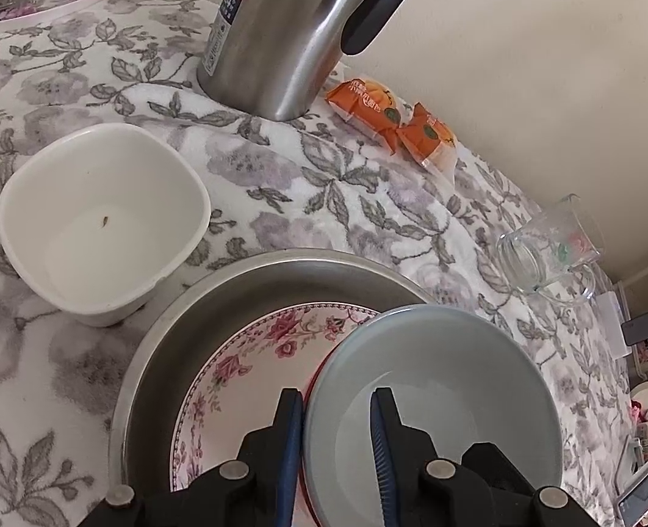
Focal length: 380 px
What's the depth of the white bowl @ (104, 219) in this frame? Use a full sentence.
Answer: From where the picture was taken, the white bowl @ (104, 219) is about 222 mm away.
How far is the surface at (385, 373) from me, looking through this camera? Use a full sentence.
Answer: The surface at (385, 373) lies at roughly 141 mm from the camera.
What's the depth to the surface at (80, 298)? Use a full sentence.
Answer: The distance from the camera to the surface at (80, 298) comes out to 192 mm.
Estimate how far from the lens the surface at (237, 54) is. Use a full sentence.
Answer: The image puts the surface at (237, 54) at a depth of 283 mm.
How far does the camera sit from the surface at (158, 14)? Use a full sentence.
Answer: As far as I can tell, the surface at (158, 14) is 358 mm from the camera.
Estimate the real-world distance between the surface at (158, 14) and the white bowl @ (104, 219). Use a full sentence.
Answer: In the real scene, the surface at (158, 14) and the white bowl @ (104, 219) are separated by 318 mm, point to point.
When you look at this picture and think about how far things are from the camera, which would you say is nearer, the surface at (486, 11) or the surface at (282, 494)? Use a full sentence.
Answer: Of the surface at (486, 11) and the surface at (282, 494), the lower depth value goes to the surface at (282, 494).
Is the camera more than 100 mm away from the surface at (224, 515)? Return a boolean.
Answer: False
